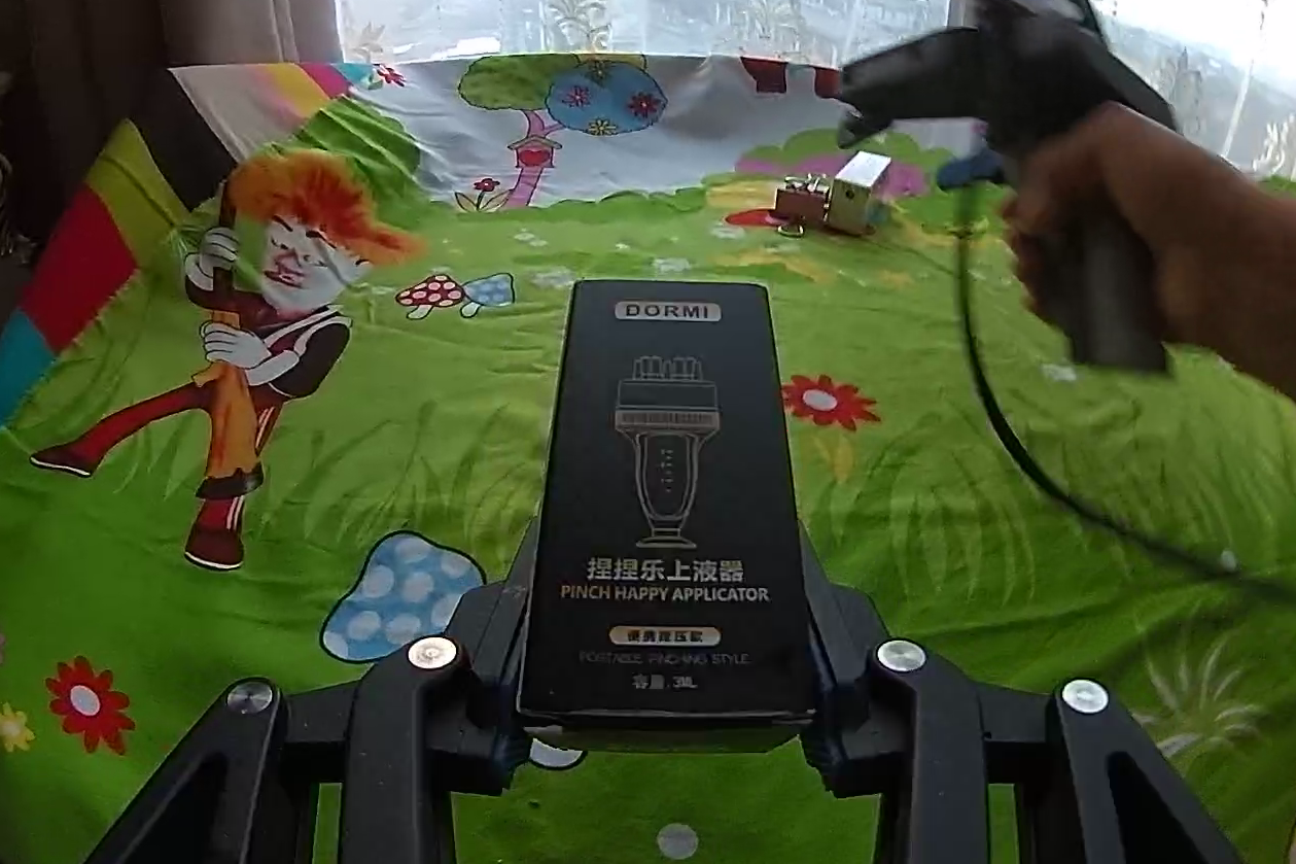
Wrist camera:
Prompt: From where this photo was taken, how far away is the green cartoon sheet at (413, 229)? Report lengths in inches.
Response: 15.0 inches

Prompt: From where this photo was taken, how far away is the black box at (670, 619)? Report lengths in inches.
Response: 3.3 inches

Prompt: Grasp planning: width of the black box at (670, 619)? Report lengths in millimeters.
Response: 39 millimeters

